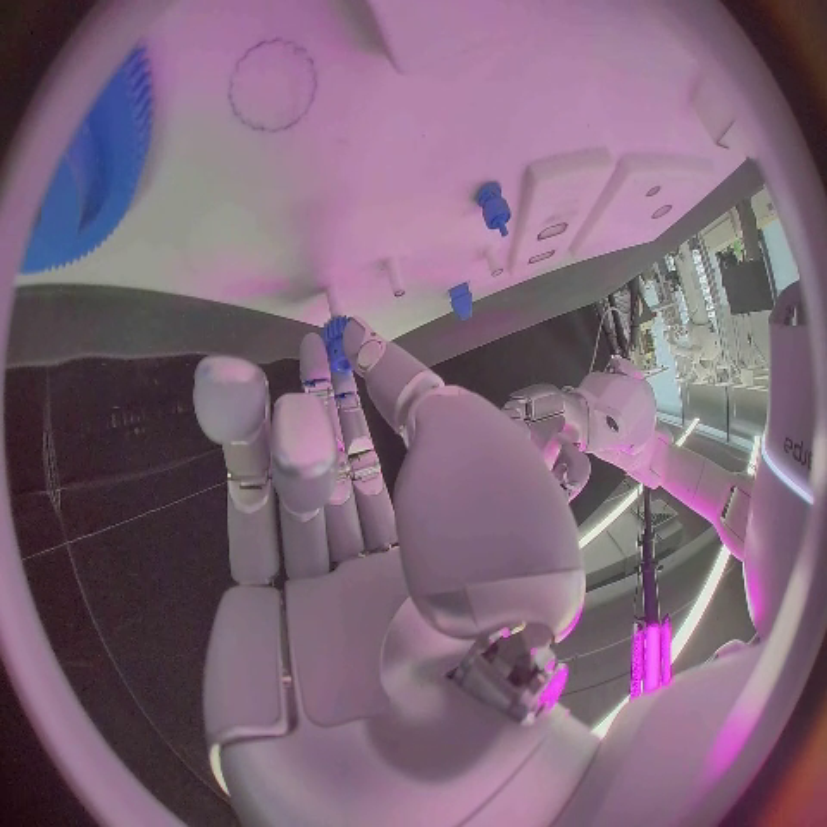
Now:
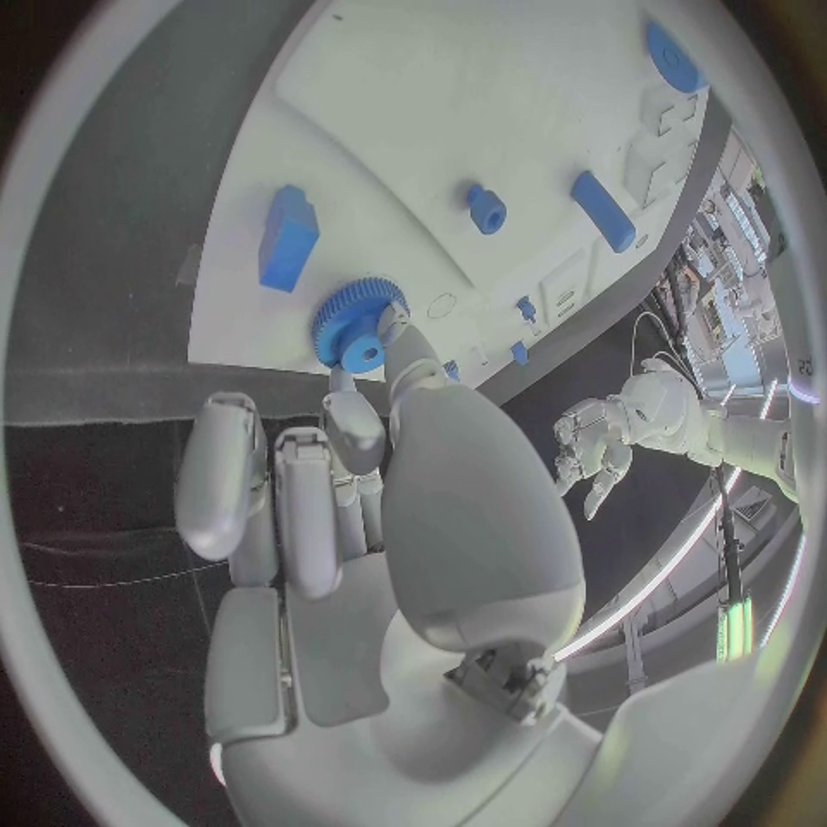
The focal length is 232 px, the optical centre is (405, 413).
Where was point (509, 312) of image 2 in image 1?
[461, 209]
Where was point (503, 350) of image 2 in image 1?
[437, 288]
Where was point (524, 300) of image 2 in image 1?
[493, 190]
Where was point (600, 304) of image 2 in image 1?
[571, 277]
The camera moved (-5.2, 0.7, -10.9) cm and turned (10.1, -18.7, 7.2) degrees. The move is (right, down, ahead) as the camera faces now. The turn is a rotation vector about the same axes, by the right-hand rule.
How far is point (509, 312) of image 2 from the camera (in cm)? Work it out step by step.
In image 1: (461, 209)
Lens distortion: too large to triangulate
Depth by eye ≈ 21.5 cm
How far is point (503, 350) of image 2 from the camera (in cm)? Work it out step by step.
In image 1: (437, 288)
Lens distortion: too large to triangulate
Depth by eye ≈ 30.4 cm
